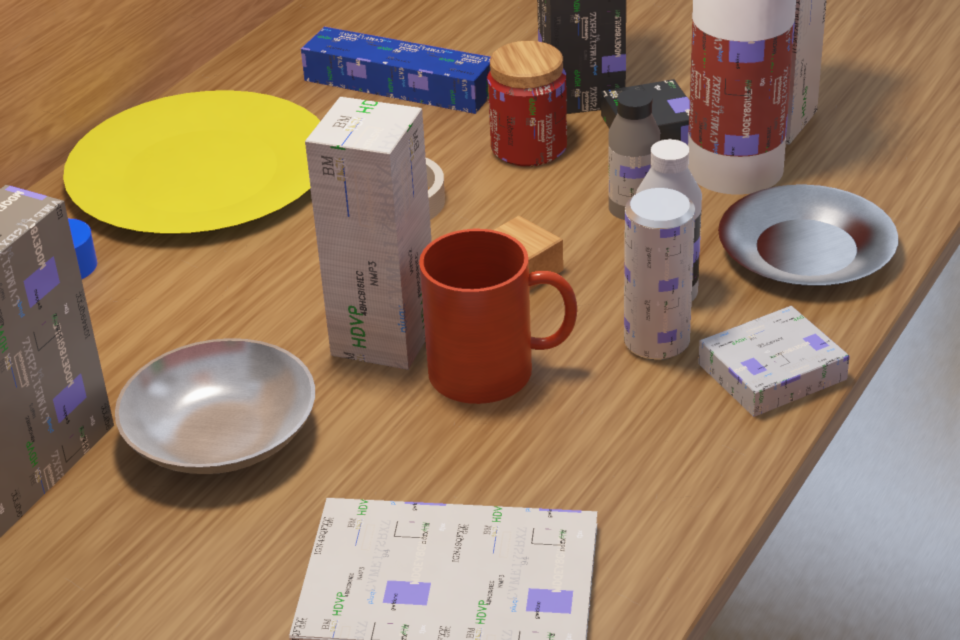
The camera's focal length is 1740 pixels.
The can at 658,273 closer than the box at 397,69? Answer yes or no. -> yes
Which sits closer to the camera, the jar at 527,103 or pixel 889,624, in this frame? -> the jar at 527,103
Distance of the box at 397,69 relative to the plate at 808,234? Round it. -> approximately 0.5 m
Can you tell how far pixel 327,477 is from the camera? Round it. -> approximately 1.3 m
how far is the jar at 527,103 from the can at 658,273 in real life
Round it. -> approximately 0.3 m
